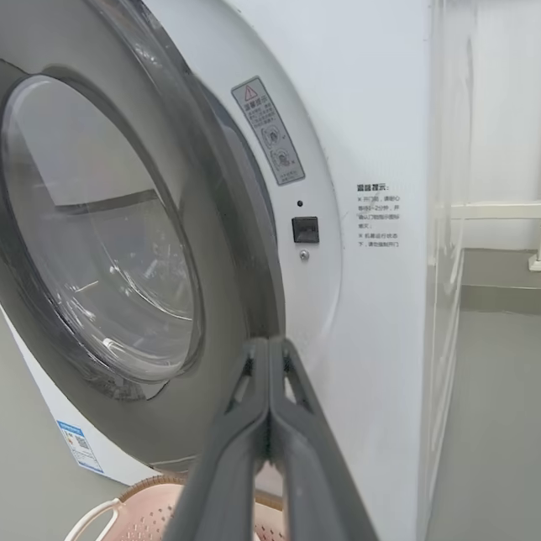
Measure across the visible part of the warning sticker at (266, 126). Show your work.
Real size: about 7.9 cm
Opposite edges: (244, 82), (294, 181)
Size in pixels = sqrt((294 - 244)^2 + (181 - 82)^2) = 111 px
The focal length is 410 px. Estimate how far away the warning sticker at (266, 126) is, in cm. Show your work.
Distance from the camera = focal length * real size / size in pixels = 410 * 7.9 / 111 = 29.2 cm
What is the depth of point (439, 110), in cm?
25.9
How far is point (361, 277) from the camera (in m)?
0.304
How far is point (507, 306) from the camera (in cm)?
95.3
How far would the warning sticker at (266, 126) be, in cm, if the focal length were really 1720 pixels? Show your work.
Distance from the camera = focal length * real size / size in pixels = 1720 * 7.9 / 111 = 122.4 cm
